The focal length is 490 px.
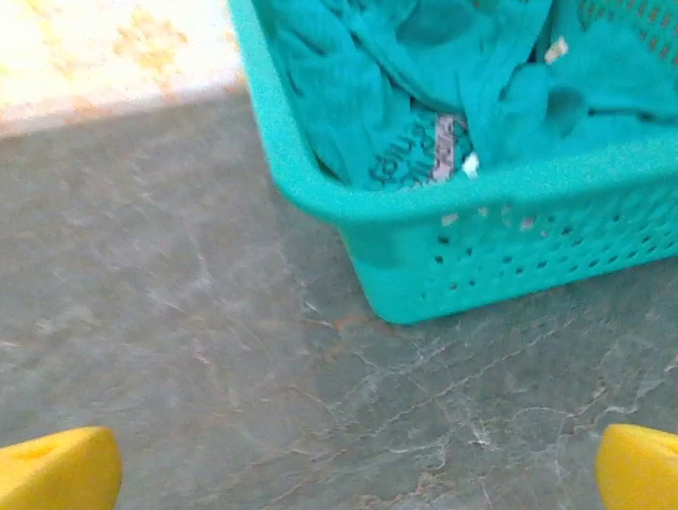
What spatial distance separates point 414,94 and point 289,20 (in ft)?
0.342

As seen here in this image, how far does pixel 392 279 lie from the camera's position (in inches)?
7.35

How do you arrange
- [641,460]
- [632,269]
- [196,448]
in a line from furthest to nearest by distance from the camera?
[632,269] → [196,448] → [641,460]

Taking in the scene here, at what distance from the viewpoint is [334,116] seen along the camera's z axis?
0.318 metres

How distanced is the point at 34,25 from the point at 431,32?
310 millimetres

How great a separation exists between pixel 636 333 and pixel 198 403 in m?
0.200

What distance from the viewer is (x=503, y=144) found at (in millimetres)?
273

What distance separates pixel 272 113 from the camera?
6.78 inches

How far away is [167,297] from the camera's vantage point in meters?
0.257

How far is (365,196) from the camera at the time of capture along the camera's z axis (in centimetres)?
13.4

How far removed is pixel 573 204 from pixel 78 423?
21.8cm

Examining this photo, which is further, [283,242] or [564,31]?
[564,31]

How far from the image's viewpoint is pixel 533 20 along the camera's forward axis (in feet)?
1.116

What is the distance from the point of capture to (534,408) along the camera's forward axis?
19.6cm

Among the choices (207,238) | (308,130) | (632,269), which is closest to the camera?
(632,269)

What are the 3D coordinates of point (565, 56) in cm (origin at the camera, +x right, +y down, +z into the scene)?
(14.7, -12.9, 31.0)

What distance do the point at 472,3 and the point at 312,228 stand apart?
0.914 feet

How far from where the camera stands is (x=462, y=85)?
33.3 cm

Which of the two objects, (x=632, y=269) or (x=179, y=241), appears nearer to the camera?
(x=632, y=269)

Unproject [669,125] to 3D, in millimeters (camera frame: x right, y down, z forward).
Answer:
(182, -71, 259)

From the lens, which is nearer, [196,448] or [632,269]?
[196,448]

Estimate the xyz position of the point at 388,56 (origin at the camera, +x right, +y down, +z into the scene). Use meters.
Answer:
(0.034, -0.136, 0.334)

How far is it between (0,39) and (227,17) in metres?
0.173
